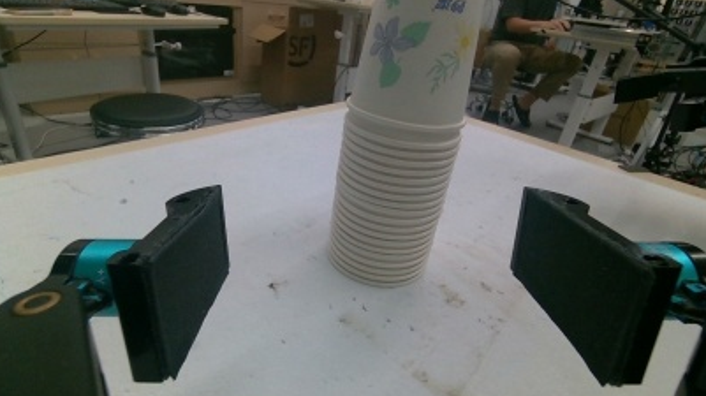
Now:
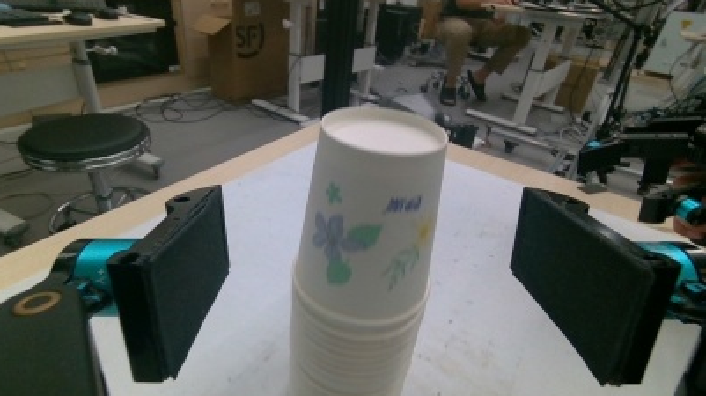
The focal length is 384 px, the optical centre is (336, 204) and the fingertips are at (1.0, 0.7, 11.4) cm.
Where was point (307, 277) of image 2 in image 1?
[362, 89]
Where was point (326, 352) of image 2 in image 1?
[371, 165]
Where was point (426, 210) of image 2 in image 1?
[469, 19]
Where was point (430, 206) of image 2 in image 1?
[472, 18]
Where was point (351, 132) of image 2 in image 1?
out of view
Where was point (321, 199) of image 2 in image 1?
[381, 10]
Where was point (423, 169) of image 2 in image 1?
out of view
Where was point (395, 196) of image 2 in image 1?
out of view
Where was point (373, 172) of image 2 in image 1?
out of view
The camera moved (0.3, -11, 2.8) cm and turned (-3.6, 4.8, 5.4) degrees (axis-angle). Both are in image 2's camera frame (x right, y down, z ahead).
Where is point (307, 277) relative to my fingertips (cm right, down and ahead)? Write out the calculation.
Same point in image 1: (362, 89)
Lens distortion: small
Without the rotation = (362, 89) rotated by (3.6, -4.8, -5.4) degrees = (318, 62)
Disparity in y = 62 - 277 = -215 px
Pixels from centre = 62 - 204 = -142 px
Depth = (focal length · move down - pixels from centre · move ahead) / disparity = (384 · (-11) - (-142) · 2.8) / (-215) = (-4224 - (-397.6)) / (-215) = -3826.4 / (-215) = 17.8 cm
Right of the camera = (x - centre x) · depth / focal length = (307 - 336) · 17.8 / 384 = -1.3 cm
Down from the camera = (y - centre y) · depth / focal length = (277 - 204) · 17.8 / 384 = 3.4 cm
Offset = (right, down, depth) - fingertips = (-1.3, 3.4, 17.8) - (1.0, 0.7, 11.4) = (-2.3, 2.7, 6.4) cm
Would closing now pinch that exact spot? no
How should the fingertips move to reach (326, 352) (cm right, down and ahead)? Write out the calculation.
Same point in image 1: (371, 165)
Lens distortion: small
Without the rotation = (371, 165) rotated by (3.6, -4.8, -5.4) degrees = (334, 139)
Disparity in y = 139 - 352 = -213 px
Pixels from centre = 139 - 204 = -65 px
Depth = (focal length · move down - pixels from centre · move ahead) / disparity = (384 · (-11) - (-65) · 2.8) / (-213) = (-4224 - (-182)) / (-213) = -4042 / (-213) = 19.0 cm
Right of the camera = (x - centre x) · depth / focal length = (326 - 336) · 19.0 / 384 = -0.5 cm
Down from the camera = (y - centre y) · depth / focal length = (352 - 204) · 19.0 / 384 = 7.3 cm
Offset = (right, down, depth) - fingertips = (-0.5, 7.3, 19.0) - (1.0, 0.7, 11.4) = (-1.5, 6.6, 7.6) cm
Would closing now pinch that exact spot? no
